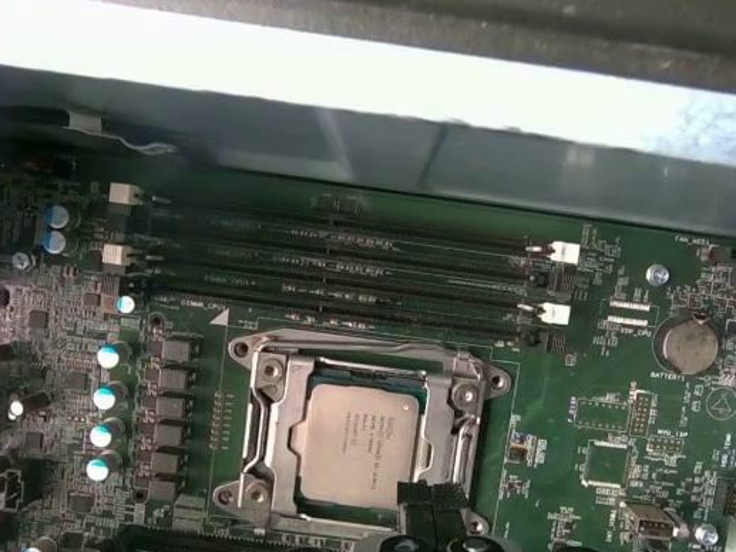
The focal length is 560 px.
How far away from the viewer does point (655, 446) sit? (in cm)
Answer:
About 20.5 cm
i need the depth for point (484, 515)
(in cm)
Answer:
About 20.9 cm
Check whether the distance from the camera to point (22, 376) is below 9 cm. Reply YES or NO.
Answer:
NO
